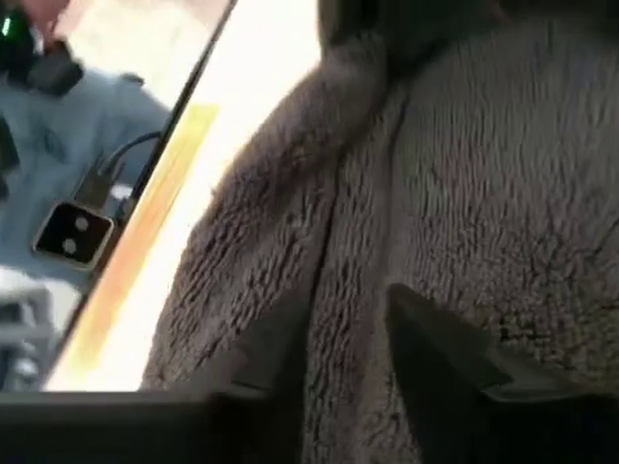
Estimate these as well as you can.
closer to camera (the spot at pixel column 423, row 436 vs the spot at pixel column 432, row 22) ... the spot at pixel column 423, row 436
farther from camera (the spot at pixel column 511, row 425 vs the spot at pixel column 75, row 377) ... the spot at pixel column 75, row 377
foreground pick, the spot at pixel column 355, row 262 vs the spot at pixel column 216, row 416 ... the spot at pixel column 216, row 416
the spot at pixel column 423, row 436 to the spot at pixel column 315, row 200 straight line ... 2.8 inches
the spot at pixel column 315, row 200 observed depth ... 5.1 inches
